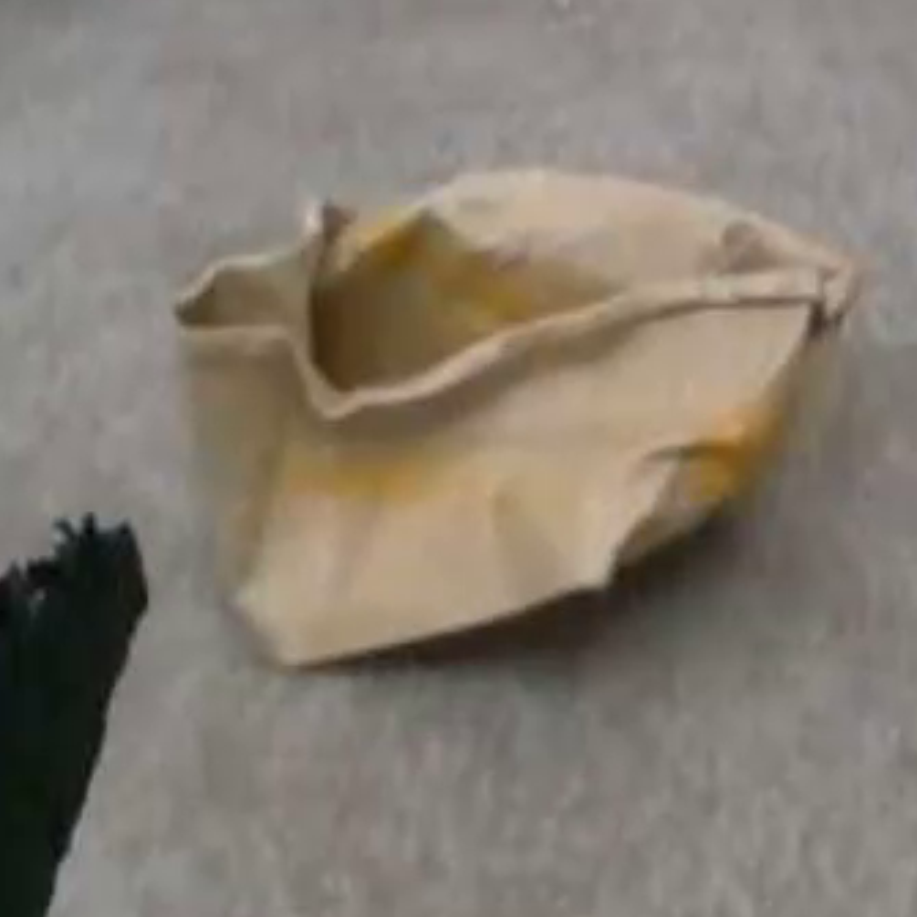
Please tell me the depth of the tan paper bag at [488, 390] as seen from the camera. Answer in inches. Around 14.3 inches
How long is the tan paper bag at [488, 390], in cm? Around 17.6 centimetres
